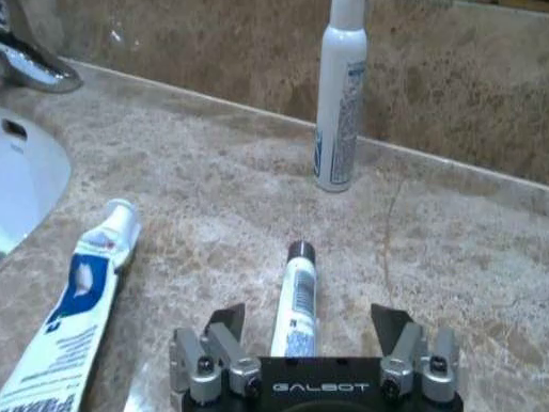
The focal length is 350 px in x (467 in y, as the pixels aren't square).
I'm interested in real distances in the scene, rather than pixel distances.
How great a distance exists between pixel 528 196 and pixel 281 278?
0.829 feet

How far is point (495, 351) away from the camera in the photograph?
0.213 metres

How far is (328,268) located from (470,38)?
21.9 centimetres

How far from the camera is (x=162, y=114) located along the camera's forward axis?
0.430 meters

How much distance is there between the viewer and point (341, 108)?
29.1 cm

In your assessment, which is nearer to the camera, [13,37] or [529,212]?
[529,212]

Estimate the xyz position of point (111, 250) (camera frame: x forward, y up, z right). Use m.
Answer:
(0.237, -0.022, -0.109)

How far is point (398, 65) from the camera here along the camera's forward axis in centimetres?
35.2

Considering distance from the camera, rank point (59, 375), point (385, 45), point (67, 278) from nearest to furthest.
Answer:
point (59, 375) < point (67, 278) < point (385, 45)

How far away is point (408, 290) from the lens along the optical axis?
24.7 cm

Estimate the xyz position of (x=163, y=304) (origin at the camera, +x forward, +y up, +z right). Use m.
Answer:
(0.239, -0.050, -0.075)

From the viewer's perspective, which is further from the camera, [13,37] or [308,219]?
[13,37]

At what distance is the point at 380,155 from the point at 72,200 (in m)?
0.303

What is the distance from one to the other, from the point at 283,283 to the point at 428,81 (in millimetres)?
231

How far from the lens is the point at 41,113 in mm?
432

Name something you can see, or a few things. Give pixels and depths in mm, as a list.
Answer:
- slim tube [296, 300]: 218 mm
- toothpaste tube [59, 344]: 196 mm
- tiny bottle [339, 84]: 284 mm

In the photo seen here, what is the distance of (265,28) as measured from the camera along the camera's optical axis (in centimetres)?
39.8

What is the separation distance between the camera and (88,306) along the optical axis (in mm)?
210
